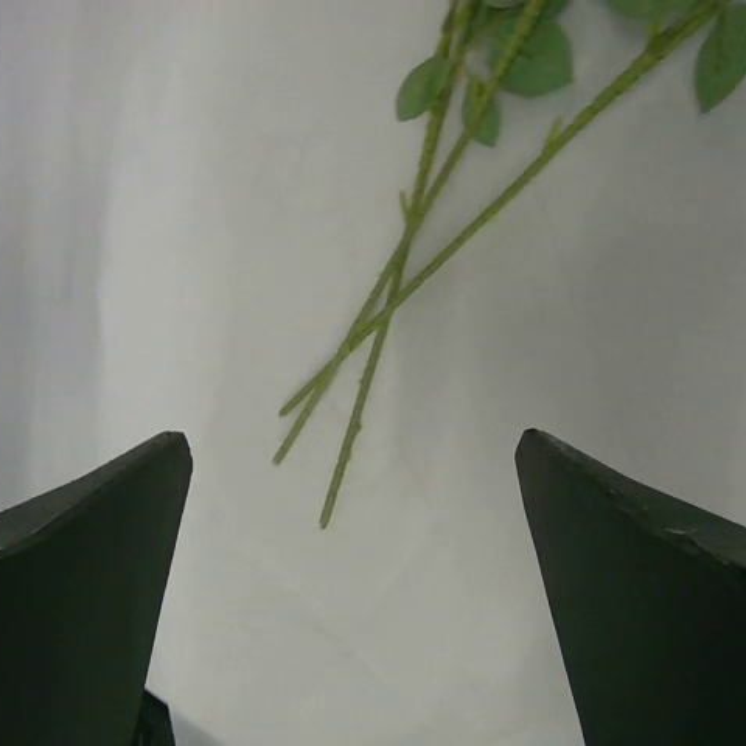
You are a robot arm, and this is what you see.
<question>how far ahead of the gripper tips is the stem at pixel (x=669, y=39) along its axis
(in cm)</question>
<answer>~16cm</answer>
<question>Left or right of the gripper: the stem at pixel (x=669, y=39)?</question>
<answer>Right</answer>
